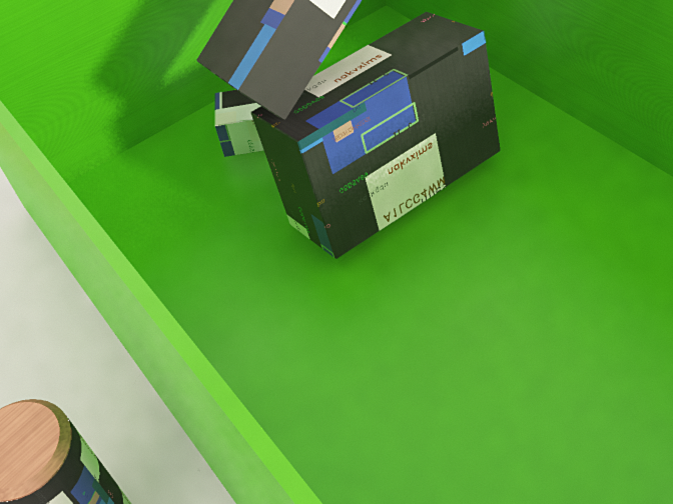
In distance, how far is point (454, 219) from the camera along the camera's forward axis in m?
0.62

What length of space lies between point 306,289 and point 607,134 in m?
0.27

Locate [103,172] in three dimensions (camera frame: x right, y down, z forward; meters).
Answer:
(-0.200, -0.068, 0.705)

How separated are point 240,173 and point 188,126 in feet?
0.28

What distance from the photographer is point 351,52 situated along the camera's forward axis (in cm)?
77.1

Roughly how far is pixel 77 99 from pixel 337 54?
0.24 meters

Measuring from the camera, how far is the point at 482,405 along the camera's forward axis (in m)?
0.52

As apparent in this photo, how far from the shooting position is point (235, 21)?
57.5cm

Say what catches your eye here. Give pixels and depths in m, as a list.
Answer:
- box (383, 131): 0.566 m

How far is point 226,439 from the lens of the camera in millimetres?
329

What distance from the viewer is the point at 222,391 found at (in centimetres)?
29.0

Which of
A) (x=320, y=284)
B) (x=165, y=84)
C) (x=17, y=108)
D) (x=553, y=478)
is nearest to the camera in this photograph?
(x=553, y=478)

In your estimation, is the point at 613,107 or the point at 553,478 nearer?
the point at 553,478

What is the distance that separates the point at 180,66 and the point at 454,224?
0.904 feet

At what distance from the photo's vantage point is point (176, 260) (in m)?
0.63

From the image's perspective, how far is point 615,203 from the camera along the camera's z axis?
611 millimetres

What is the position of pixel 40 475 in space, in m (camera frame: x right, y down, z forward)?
(-0.136, 0.103, 0.375)

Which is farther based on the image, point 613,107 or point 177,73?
point 177,73
